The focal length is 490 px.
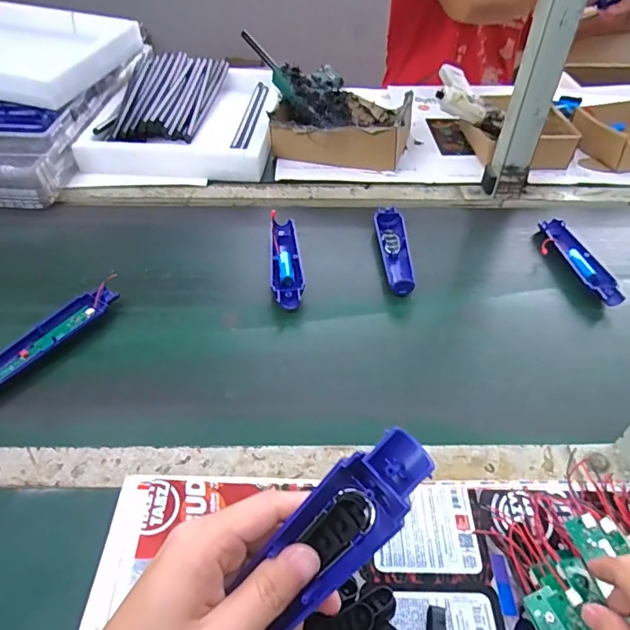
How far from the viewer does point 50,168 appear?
2.321ft

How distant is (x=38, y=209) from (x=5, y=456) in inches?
16.48

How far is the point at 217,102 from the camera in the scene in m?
0.891

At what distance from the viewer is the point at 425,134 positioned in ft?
2.859

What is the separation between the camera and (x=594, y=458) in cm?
42.4

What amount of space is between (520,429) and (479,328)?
125 mm

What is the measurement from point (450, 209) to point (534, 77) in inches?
7.83

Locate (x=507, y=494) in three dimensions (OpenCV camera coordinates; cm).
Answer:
(15.5, 14.5, 39.3)

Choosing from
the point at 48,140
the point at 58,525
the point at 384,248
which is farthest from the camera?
the point at 48,140

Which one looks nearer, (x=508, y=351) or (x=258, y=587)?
(x=258, y=587)

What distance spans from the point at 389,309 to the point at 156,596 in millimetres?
429

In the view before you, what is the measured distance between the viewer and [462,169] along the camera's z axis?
800mm

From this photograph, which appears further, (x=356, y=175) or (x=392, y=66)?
(x=392, y=66)

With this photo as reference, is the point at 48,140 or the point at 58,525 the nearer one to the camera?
the point at 58,525

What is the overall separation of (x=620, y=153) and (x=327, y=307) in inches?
22.46

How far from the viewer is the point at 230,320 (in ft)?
1.814

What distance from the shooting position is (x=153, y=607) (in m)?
0.207

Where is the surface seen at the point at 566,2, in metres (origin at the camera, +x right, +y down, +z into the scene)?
(0.286, -0.356, 0.554)

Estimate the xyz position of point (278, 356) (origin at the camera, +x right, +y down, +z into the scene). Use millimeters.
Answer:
(-39, 44, 526)

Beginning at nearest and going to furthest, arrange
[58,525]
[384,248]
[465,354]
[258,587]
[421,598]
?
1. [258,587]
2. [421,598]
3. [58,525]
4. [465,354]
5. [384,248]

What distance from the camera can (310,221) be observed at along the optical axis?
684 millimetres

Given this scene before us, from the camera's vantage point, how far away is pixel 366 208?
719mm

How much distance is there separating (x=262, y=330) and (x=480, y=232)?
364mm
